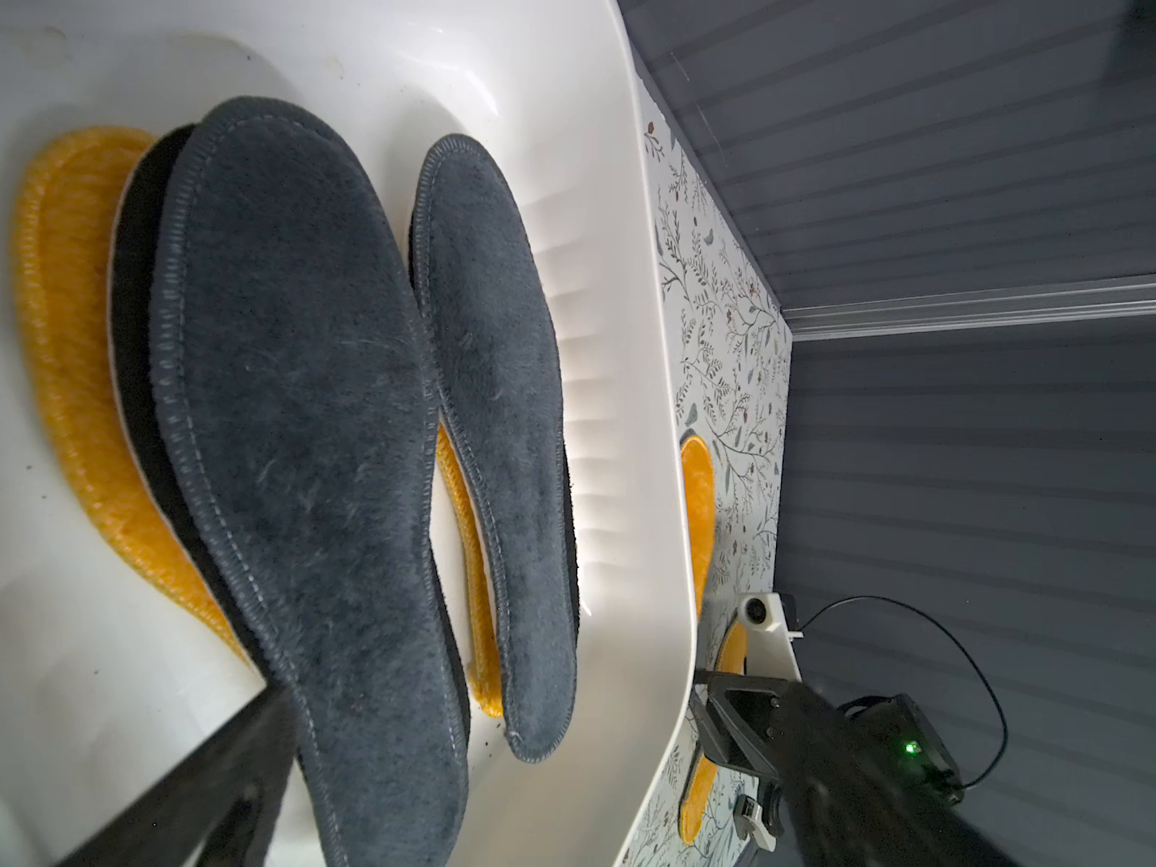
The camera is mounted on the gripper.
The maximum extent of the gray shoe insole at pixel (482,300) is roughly 258 mm.
